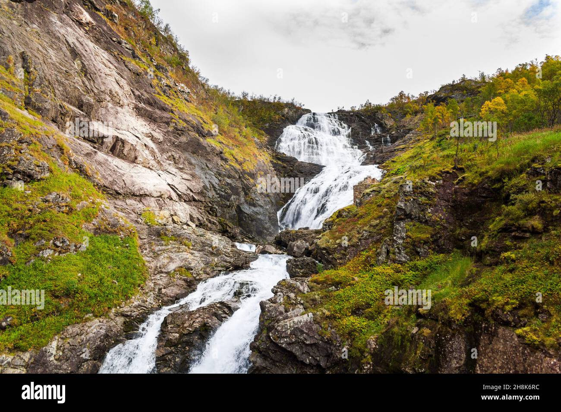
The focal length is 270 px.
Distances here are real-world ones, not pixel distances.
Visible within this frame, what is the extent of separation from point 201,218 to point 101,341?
14.0 m

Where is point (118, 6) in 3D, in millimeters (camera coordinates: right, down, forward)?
(-25281, -31289, 42031)

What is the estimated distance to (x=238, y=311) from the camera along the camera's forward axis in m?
14.1

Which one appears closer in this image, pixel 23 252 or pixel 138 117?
pixel 23 252

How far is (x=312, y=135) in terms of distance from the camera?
186 ft

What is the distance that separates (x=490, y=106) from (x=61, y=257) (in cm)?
3526

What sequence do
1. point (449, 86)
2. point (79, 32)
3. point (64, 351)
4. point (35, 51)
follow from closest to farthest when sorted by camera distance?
1. point (64, 351)
2. point (35, 51)
3. point (79, 32)
4. point (449, 86)

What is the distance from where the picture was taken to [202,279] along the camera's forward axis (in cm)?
1708

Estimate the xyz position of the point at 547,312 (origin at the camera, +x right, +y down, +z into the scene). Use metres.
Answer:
(6.46, 2.58, 6.49)

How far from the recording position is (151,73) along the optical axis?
36.0m

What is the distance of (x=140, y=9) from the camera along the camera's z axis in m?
49.3

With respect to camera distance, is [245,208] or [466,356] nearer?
[466,356]

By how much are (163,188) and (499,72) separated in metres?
76.5

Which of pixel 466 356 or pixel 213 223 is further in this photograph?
pixel 213 223

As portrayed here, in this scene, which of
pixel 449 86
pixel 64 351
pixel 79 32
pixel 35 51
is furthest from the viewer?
pixel 449 86

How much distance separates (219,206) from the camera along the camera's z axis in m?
28.9

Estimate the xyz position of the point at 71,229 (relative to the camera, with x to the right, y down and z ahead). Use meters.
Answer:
(-11.33, 1.25, 14.55)

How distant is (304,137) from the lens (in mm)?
56250

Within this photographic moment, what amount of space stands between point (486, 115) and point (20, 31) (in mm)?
41403

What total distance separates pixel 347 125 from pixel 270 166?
28.3 meters

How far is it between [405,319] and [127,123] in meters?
28.0

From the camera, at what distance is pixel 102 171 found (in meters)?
20.0

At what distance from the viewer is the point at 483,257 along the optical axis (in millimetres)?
9961
